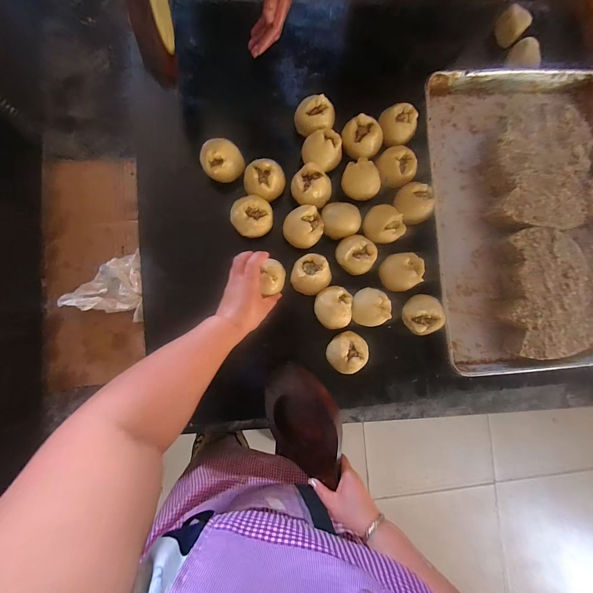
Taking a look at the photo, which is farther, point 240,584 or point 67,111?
point 67,111

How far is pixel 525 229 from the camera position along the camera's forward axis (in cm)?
56.3

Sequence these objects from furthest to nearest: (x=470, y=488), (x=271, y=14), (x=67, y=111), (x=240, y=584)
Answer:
(x=470, y=488) → (x=67, y=111) → (x=271, y=14) → (x=240, y=584)

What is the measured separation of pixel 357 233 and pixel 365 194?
75mm

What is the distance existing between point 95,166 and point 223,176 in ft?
0.853

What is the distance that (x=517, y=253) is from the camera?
1.847 ft

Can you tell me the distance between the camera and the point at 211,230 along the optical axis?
23.54 inches

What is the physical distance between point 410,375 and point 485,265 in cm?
28.3

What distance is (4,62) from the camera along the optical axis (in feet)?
1.753

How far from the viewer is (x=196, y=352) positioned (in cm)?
38.0

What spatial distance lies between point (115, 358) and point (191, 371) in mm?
266

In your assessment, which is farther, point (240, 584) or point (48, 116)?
point (48, 116)

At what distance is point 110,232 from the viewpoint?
0.552 meters

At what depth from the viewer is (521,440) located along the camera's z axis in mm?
1537

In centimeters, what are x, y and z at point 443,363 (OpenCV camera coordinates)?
(30.6, 13.9, 59.1)

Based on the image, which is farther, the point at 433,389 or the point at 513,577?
the point at 513,577

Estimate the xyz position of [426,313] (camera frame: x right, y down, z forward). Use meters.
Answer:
(0.241, 0.031, 0.525)

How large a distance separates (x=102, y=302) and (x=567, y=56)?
116.6cm

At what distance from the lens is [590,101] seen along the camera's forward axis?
630mm

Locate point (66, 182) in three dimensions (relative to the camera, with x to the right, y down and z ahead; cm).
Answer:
(-44.2, -22.0, 54.6)

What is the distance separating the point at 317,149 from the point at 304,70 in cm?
20.5

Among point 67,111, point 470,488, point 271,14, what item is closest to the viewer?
point 271,14

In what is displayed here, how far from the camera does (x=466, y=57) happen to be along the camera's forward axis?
2.276ft
